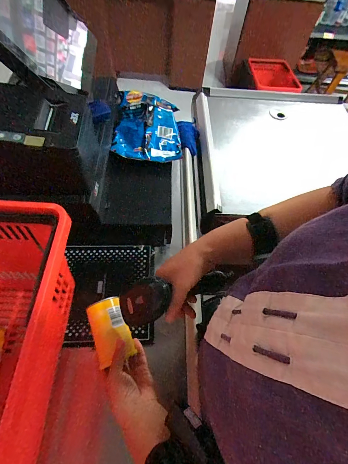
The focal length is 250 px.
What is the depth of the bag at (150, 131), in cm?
62.6
